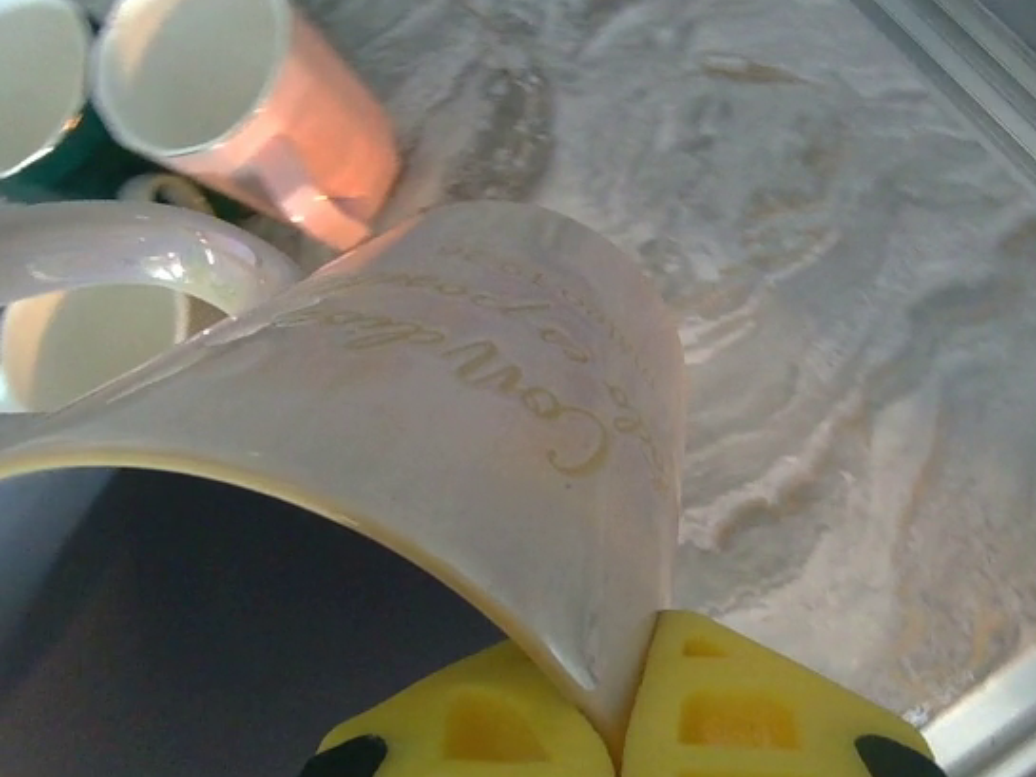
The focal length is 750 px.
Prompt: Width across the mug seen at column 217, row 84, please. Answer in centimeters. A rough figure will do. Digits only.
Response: 7

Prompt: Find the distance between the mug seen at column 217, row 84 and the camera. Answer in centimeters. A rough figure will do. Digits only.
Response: 28

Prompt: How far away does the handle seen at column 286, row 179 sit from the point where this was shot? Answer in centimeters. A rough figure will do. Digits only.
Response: 27

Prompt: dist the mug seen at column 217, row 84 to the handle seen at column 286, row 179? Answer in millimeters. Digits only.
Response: 48

